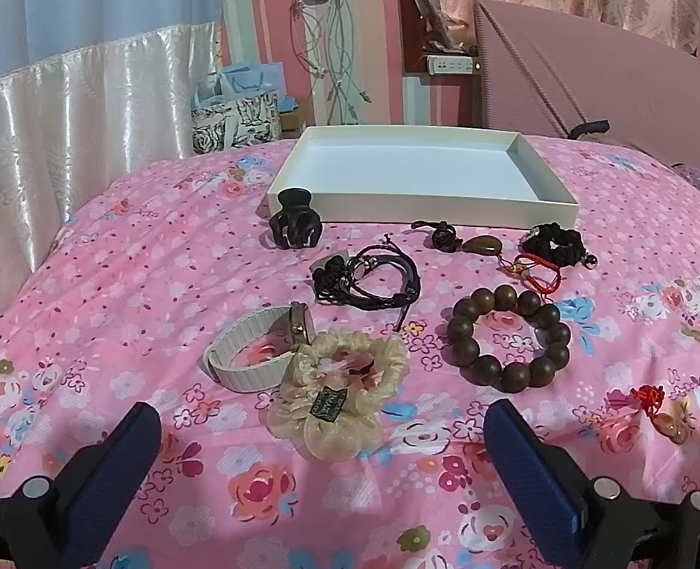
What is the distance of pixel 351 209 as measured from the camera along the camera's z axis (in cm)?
39.1

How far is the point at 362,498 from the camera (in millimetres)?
178

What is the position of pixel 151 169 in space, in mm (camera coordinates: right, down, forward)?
(-324, -194, 575)

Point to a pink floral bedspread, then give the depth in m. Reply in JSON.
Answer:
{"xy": [319, 559], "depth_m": 0.154}

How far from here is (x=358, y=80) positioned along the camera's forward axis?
112.9 centimetres

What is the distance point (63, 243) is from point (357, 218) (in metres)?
0.374

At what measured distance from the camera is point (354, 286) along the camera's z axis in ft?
1.010

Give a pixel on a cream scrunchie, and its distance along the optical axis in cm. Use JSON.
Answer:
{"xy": [339, 392], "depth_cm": 21.6}

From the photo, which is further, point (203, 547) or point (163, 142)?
point (163, 142)

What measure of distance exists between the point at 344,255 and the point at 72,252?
319 mm

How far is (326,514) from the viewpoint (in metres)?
0.173

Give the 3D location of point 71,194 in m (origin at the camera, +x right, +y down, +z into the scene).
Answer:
(-0.412, -0.139, 0.472)

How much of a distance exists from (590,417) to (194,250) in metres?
0.362

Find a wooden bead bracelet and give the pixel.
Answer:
[511,335]

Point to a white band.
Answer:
[236,355]

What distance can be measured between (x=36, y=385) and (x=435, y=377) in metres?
0.305

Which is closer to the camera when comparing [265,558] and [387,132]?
[265,558]

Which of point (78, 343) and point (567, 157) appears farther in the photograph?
point (567, 157)

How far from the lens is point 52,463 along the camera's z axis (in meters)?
0.173

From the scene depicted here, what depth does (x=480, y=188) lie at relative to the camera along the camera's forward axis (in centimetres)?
45.6

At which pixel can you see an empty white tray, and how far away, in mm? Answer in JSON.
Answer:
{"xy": [410, 169], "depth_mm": 499}

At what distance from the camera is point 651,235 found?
1.186 ft
